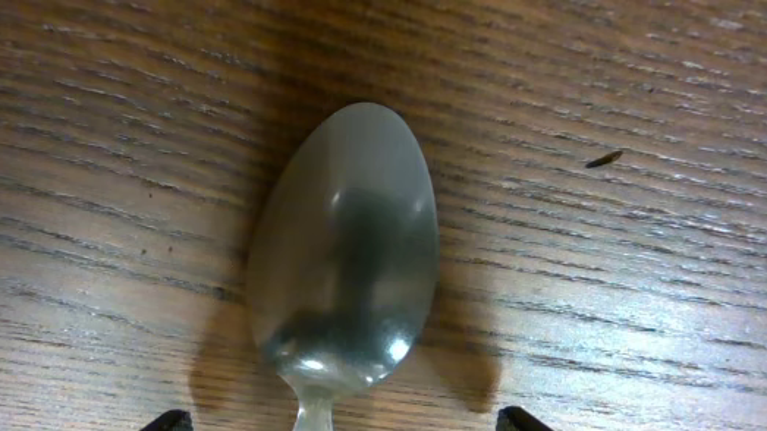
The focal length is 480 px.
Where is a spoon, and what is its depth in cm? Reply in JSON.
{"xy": [343, 244], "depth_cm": 7.0}
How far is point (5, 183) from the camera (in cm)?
7.6
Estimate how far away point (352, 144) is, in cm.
6.8
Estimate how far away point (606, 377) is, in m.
0.096
